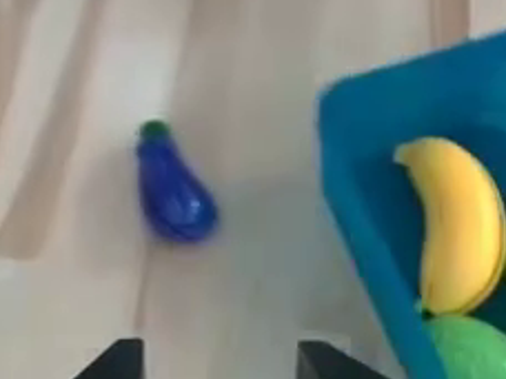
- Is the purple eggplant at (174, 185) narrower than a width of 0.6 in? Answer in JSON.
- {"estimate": false}
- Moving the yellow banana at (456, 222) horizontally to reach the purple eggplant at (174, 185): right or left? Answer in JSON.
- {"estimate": "left"}
